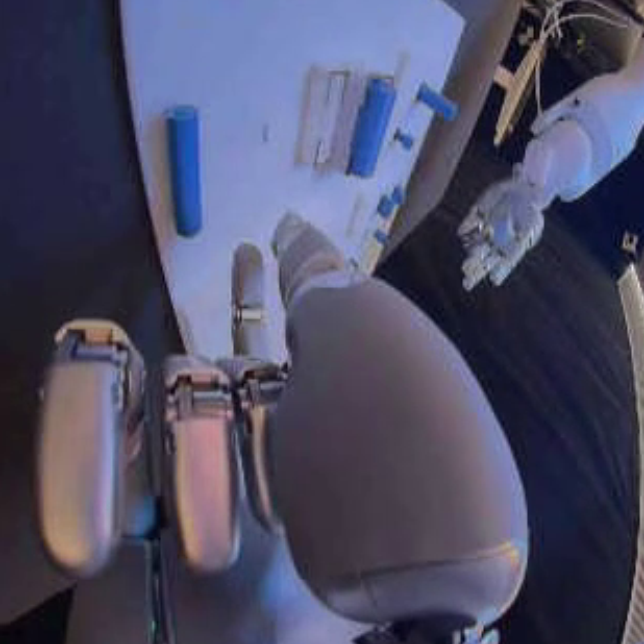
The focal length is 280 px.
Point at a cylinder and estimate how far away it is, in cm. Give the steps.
Pixel: (186, 169)
Opposite edges: (182, 107), (188, 236)
Apparent span = sqrt((188 - 182)**2 + (236 - 107)**2) = 129 px
Real span ~ 5.3 cm
Depth = focal length * real span / apparent span = 280 * 5.3 / 129 = 11.5 cm
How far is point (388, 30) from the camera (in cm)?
16.7
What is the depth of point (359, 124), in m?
0.194
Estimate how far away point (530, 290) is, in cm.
110.2
